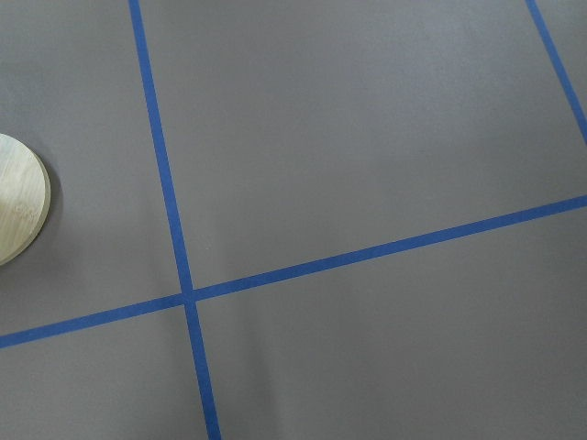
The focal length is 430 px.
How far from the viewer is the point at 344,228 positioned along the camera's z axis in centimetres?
38.6

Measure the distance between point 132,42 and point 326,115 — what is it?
8.11 inches

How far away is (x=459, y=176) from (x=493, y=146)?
0.047 metres

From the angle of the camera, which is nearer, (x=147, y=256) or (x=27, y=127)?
(x=147, y=256)

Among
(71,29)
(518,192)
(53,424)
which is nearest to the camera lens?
(53,424)

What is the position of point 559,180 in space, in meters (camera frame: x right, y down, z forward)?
(0.249, -0.040, 0.400)

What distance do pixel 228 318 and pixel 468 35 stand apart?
36.5 centimetres

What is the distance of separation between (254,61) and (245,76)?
0.060ft

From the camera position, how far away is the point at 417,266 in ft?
1.246

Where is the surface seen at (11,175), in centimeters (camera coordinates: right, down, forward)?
(-25.0, -4.2, 37.6)

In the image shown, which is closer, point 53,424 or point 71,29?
point 53,424

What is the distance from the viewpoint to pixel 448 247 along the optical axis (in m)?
0.384

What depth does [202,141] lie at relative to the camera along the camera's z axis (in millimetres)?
401

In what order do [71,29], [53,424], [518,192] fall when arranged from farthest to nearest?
[71,29]
[518,192]
[53,424]

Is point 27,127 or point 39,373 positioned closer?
point 39,373

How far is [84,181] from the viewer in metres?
0.390

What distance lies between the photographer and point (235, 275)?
375mm

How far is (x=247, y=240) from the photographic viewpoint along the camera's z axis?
0.382 m

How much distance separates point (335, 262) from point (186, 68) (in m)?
0.238

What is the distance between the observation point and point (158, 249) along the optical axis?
1.241ft

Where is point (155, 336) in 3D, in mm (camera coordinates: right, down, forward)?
(-117, 97, 362)

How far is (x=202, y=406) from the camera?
35.1 centimetres

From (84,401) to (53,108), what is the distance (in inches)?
10.58
